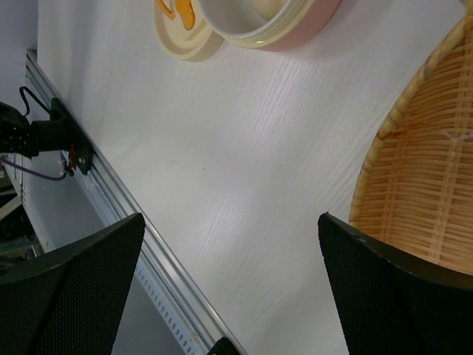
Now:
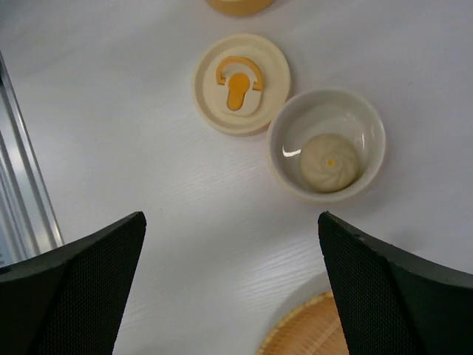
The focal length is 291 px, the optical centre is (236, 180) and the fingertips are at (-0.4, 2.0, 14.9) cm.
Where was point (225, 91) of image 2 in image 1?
[179, 19]
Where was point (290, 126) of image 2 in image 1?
out of view
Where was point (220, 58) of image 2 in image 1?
out of view
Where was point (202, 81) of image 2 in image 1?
[165, 30]
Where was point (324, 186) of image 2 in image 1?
out of view
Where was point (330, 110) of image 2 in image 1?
out of view
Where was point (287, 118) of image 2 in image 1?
out of view
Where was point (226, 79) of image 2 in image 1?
[173, 9]
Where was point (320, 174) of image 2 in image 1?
out of view
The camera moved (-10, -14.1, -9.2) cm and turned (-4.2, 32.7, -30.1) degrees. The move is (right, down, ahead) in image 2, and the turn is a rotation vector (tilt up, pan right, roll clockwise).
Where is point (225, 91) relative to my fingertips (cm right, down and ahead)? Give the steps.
Match in image 1: (179, 19)
Lens distortion: small
With the camera's turn undone = (179, 19) rotated by (4.2, -32.7, 30.1) degrees = (101, -110)
Parallax in y = -110 − 91 = -201 px
Pixels from centre = -110 − 180 = -290 px
Depth = (focal length × move down − pixels from centre × move ahead) ÷ parallax = (291 × (-14.1) − (-290) × (-9.2)) ÷ (-201) = (-4103.1 − 2668) ÷ (-201) = -6771.1 ÷ (-201) = 33.7 cm
Right of the camera = (x − centre x) × depth ÷ focal length = (225 − 236) × 33.7 ÷ 291 = -1.3 cm
Down from the camera = (y − centre y) × depth ÷ focal length = (91 − 180) × 33.7 ÷ 291 = -10.3 cm
Offset = (right, down, depth) − fingertips = (-1.3, -10.3, 33.7) − (-0.4, 2.0, 14.9) = (-0.9, -12.3, 18.8) cm
Is that point where the fingertips would close? no
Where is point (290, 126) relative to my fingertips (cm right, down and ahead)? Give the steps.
Match in image 1: out of view, so can't triangulate
Depth by eye ≈ 29.6 cm
Right of the camera = (x − centre x) × depth ÷ focal length = (290 − 236) × 29.6 ÷ 291 = 5.5 cm
Down from the camera = (y − centre y) × depth ÷ focal length = (126 − 180) × 29.6 ÷ 291 = -5.5 cm
Offset = (right, down, depth) − fingertips = (5.5, -5.5, 29.6) − (-0.4, 2.0, 14.9) = (5.9, -7.5, 14.7) cm
Is that point where the fingertips would close? no
